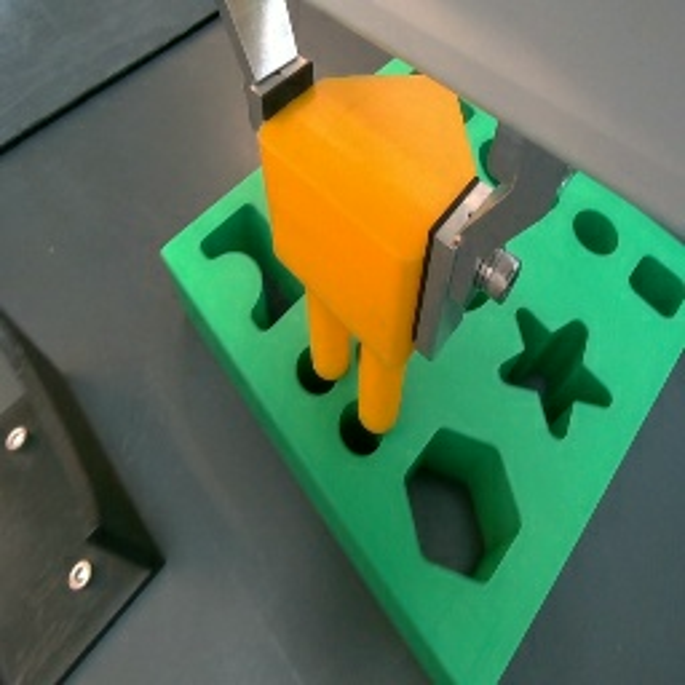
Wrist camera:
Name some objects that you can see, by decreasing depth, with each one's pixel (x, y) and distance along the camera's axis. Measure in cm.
black plastic part: [73, 547], 22.1 cm
green shape sorting board: [533, 405], 20.6 cm

